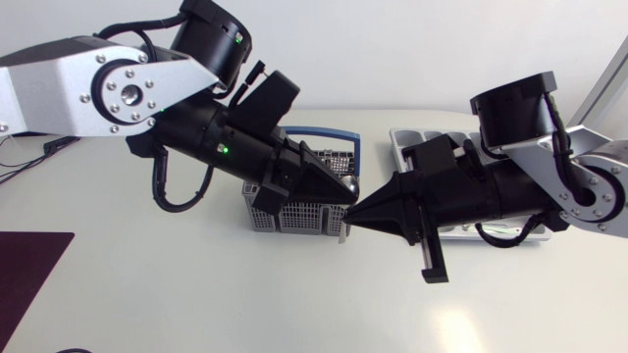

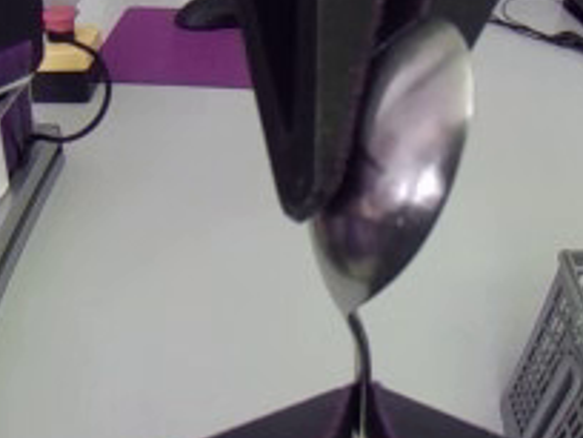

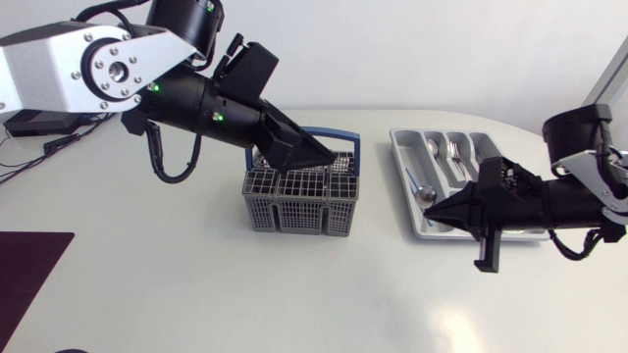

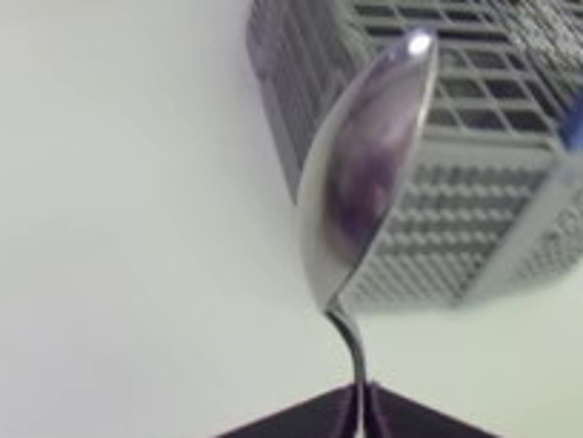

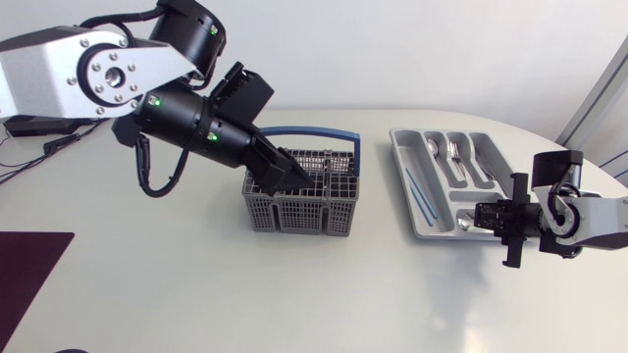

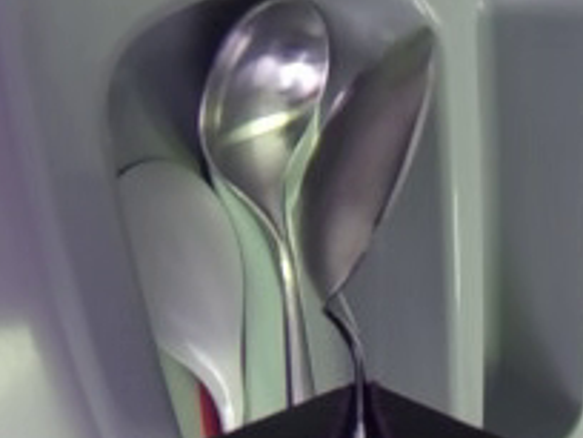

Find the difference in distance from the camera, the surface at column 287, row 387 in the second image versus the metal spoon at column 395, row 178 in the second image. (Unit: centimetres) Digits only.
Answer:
30.5
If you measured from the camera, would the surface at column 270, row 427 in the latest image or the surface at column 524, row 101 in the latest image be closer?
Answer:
surface at column 270, row 427 in the latest image
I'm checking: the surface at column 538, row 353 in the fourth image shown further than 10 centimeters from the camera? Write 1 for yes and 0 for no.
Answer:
1
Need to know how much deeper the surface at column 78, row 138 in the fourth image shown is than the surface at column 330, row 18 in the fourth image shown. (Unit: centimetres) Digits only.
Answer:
7.8
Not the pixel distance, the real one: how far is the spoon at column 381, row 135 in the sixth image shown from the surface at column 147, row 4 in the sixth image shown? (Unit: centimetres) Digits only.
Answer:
4.8
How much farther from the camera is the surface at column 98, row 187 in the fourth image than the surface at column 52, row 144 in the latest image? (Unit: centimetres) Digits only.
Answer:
23.8
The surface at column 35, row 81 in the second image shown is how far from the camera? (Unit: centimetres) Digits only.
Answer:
61.6
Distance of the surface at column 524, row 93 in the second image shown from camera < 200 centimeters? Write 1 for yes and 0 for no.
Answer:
1
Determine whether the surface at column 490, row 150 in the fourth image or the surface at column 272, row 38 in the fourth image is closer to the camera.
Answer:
surface at column 490, row 150 in the fourth image
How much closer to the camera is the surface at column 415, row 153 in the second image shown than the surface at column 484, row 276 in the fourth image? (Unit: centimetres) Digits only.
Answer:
21.7
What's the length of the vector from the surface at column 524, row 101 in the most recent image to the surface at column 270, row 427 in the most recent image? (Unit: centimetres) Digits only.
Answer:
10.8
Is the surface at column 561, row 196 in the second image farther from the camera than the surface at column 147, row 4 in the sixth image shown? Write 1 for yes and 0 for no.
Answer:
1
